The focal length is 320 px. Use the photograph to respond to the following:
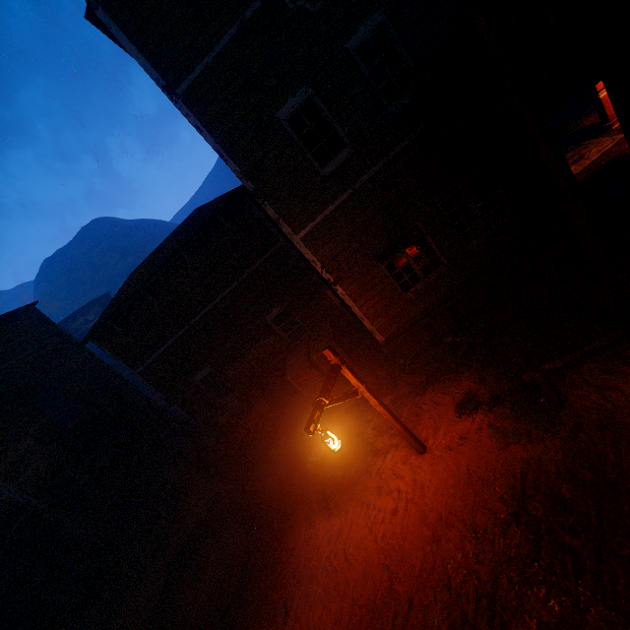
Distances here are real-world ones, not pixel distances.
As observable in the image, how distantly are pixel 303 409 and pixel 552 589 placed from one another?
852cm

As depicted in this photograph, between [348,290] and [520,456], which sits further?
[348,290]

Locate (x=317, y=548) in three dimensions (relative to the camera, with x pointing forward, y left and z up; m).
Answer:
(6.99, -0.05, -5.19)

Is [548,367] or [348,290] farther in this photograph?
[348,290]

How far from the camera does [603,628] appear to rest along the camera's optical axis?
361 centimetres

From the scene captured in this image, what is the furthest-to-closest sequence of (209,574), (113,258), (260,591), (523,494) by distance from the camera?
(113,258), (209,574), (260,591), (523,494)

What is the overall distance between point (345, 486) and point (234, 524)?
14.0 ft

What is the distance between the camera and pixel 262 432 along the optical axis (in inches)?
495

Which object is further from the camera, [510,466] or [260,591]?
[260,591]

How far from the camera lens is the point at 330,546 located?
6770 millimetres

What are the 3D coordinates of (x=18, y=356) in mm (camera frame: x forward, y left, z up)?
(15109, 14236, -2007)

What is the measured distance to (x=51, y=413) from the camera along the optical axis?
19.9 m

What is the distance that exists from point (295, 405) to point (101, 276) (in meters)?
80.3

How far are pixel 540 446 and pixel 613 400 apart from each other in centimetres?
137

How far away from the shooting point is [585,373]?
230 inches

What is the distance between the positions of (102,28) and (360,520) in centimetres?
1198

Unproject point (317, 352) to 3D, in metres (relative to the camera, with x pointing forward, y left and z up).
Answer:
(10.25, -0.08, -1.23)

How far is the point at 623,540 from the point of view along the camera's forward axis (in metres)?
3.99

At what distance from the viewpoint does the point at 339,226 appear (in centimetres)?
800

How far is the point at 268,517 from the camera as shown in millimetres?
8820

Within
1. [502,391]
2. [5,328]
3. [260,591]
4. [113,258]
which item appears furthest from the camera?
[113,258]

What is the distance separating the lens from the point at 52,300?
251 feet

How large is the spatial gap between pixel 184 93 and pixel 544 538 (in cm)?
1040
